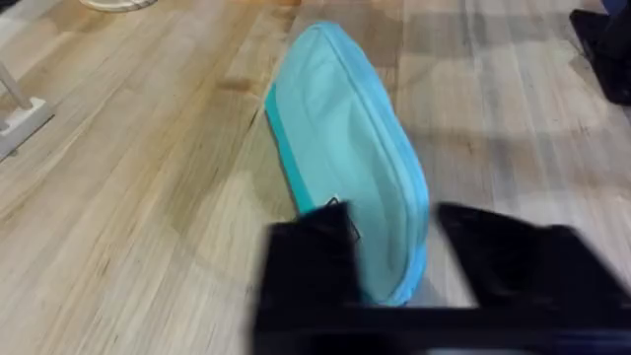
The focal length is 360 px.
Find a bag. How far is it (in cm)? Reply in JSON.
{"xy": [349, 159], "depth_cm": 23.3}
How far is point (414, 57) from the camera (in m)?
0.430
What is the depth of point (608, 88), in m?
0.421
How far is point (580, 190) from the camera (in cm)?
33.2
